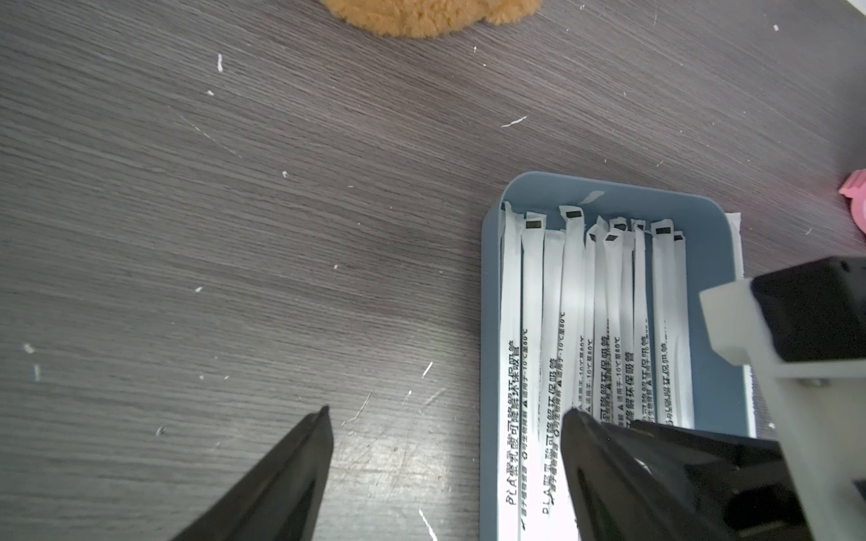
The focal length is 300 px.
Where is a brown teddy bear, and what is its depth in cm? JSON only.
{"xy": [389, 17], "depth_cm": 18.3}
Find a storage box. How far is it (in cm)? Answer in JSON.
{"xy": [536, 192], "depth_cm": 19.6}
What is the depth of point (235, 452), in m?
0.157
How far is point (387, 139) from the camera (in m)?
0.197
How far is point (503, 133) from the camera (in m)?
0.222
